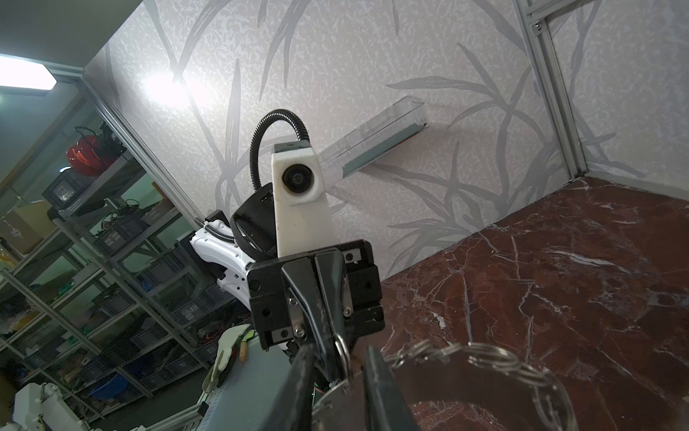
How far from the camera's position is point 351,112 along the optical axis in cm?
66.5

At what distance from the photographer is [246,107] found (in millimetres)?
675

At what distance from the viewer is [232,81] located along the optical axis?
0.654 metres

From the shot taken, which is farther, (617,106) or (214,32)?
(214,32)

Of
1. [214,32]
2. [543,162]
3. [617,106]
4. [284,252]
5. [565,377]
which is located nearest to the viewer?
[284,252]

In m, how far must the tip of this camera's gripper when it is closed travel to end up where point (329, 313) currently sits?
0.034

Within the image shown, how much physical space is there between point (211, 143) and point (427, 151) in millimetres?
629

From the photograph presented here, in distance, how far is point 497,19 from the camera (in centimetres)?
57.6

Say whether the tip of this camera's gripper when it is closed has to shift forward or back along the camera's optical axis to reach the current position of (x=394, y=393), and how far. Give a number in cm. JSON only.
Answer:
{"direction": "back", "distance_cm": 2.7}

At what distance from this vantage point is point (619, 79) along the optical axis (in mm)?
471

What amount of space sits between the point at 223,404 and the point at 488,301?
0.765 meters

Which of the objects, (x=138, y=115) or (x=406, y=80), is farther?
(x=138, y=115)

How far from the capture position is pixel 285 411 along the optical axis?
6.2 cm

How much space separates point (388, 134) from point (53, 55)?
856mm

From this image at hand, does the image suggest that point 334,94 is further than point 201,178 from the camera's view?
No

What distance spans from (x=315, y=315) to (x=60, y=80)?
910mm

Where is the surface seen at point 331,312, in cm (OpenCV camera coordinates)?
(-0.2, 4.7, 12.8)

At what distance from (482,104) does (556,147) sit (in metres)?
0.242

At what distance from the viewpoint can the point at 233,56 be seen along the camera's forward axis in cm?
63.4

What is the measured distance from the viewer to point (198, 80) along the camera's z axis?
0.657 meters

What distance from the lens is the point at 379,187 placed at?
73.2 cm

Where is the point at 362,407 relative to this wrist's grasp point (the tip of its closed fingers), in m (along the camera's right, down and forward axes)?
(0.012, 0.025, 0.009)

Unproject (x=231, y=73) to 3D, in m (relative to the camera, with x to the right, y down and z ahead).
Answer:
(-0.278, -0.360, 0.647)

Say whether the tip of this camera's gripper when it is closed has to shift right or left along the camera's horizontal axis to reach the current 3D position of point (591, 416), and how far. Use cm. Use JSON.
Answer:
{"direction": "right", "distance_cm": 31.4}

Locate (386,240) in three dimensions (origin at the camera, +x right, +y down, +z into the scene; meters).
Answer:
(0.165, 0.070, 0.791)

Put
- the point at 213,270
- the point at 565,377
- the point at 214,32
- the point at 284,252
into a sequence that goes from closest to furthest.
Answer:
the point at 284,252
the point at 565,377
the point at 213,270
the point at 214,32

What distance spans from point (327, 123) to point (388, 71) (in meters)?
0.199
